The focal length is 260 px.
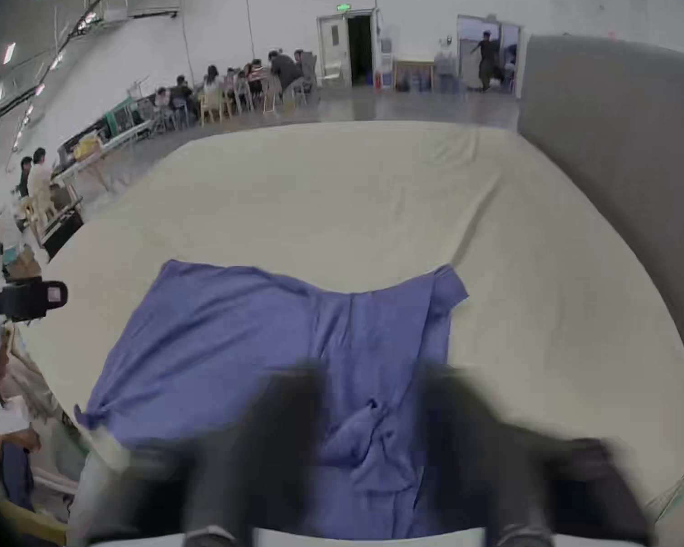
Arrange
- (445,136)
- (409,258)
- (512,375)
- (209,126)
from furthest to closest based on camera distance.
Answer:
(209,126) > (445,136) > (409,258) > (512,375)

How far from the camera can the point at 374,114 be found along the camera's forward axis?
11.307 ft

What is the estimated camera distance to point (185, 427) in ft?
0.881

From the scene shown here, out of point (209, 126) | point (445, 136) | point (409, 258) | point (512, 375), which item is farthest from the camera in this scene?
point (209, 126)

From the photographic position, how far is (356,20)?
4285 millimetres

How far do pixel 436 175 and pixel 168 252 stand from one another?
733 mm

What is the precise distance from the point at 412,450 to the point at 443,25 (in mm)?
7412

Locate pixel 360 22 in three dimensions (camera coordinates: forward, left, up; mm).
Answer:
(4310, -268, 6174)

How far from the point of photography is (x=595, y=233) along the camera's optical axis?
1.340 feet

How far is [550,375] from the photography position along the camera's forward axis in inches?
10.00

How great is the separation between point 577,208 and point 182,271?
38.53 inches

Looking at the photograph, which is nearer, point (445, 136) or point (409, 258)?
point (409, 258)

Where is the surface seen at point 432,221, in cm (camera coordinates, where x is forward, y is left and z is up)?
(50.9, -18.9, 10.8)

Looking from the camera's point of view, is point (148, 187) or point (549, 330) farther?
point (148, 187)

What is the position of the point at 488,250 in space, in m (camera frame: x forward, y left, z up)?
(0.428, -0.274, 0.038)

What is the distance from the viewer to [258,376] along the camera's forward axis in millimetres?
319

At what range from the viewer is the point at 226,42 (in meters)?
4.886

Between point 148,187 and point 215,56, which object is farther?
point 215,56

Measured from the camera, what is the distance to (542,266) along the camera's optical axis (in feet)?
1.249

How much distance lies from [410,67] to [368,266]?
6.481 metres

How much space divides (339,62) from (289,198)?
6899 millimetres

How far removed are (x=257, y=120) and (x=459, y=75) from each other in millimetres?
4724

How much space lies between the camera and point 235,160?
93.5 centimetres
